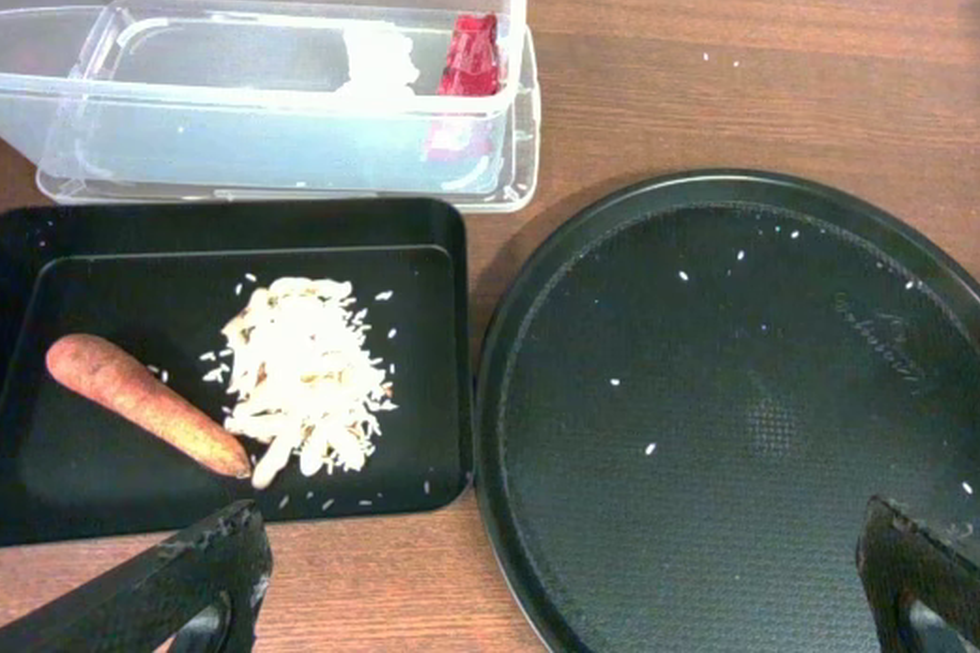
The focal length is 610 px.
Forward distance along the gripper's pointing direction, fingertips to the carrot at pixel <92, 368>, in centimeters? Format: JSON
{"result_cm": 19.8}
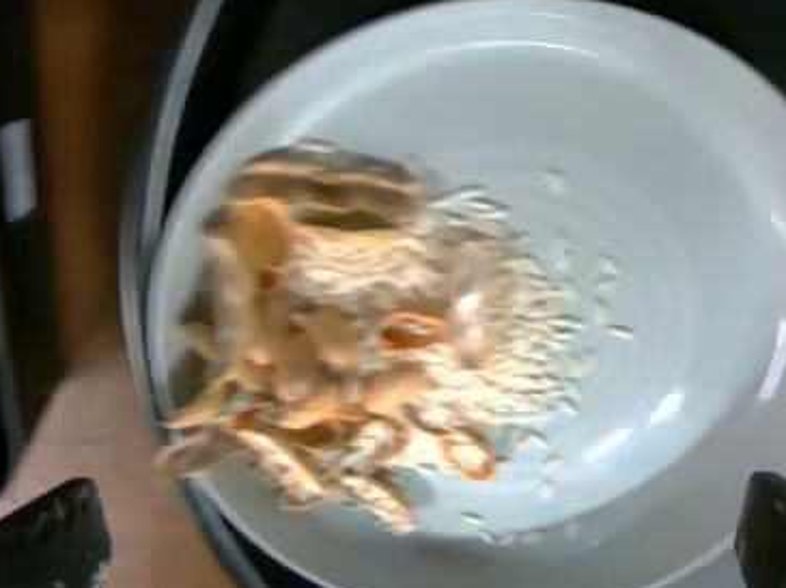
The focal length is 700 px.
Forward distance along the gripper's pointing direction, fingertips to the plate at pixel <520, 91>, in centimeters? Format: JSON
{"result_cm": 10.6}
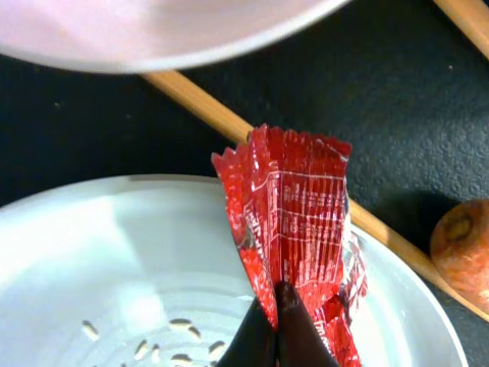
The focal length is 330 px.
Forward distance along the gripper's pointing direction, fingertips to the chopstick at pixel <172, 83>, in centimeters? Format: JSON
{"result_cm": 2.8}
